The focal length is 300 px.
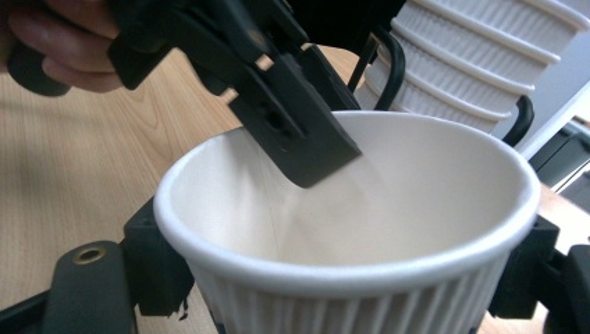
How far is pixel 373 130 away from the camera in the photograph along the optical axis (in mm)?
90

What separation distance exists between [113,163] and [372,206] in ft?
0.57

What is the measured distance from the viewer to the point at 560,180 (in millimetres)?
1988

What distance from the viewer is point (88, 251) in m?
0.06

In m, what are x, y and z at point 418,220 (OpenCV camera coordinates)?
(0.034, 0.015, 0.083)

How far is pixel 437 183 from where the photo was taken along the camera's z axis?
81 millimetres

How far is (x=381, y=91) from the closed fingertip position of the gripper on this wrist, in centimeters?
7.3

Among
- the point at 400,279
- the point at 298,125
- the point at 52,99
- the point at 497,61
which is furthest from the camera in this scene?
the point at 52,99

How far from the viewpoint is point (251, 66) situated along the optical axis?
0.09 meters

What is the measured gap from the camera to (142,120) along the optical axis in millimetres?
239

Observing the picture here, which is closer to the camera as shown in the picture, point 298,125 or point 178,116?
point 298,125

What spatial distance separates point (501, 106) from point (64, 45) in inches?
7.32

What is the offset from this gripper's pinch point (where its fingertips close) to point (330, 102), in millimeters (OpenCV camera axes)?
(8, -37, 32)

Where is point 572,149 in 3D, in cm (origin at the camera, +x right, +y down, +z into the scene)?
(176.5, -10.8, 190.6)

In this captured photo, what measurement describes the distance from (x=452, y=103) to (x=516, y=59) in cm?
2.9

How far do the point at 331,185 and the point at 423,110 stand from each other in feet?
0.26

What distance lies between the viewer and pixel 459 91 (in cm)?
13.5

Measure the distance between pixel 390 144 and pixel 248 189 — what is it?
0.144 feet

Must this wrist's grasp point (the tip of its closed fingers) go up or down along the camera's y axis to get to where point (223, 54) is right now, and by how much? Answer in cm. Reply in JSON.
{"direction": "up", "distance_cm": 3.8}

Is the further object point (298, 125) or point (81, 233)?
point (81, 233)

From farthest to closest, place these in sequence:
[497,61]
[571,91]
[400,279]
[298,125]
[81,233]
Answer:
[571,91] → [81,233] → [497,61] → [298,125] → [400,279]

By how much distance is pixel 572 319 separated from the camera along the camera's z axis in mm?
60

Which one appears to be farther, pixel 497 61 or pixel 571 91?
pixel 571 91

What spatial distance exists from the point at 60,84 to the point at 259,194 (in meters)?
0.11

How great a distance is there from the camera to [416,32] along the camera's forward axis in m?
0.14

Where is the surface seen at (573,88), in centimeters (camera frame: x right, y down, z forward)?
(124.3, -34.8, 133.7)

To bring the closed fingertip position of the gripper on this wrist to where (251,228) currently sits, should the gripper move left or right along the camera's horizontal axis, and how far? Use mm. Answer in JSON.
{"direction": "left", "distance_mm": 22}
